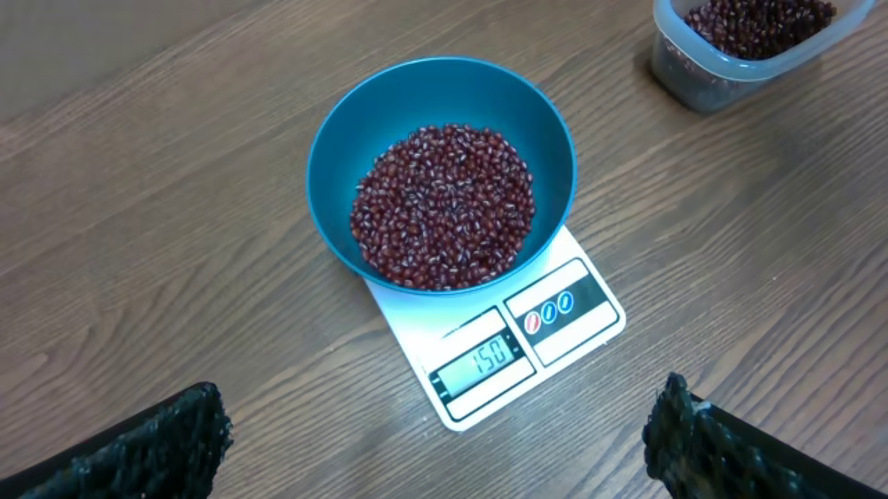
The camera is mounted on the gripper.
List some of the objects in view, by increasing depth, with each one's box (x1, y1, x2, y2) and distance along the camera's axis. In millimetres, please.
1. white digital kitchen scale: [368, 227, 626, 431], 319 mm
2. dark red bean: [350, 125, 536, 290], 322 mm
3. blue bowl: [307, 57, 577, 295], 326 mm
4. clear plastic container: [651, 0, 874, 112], 354 mm

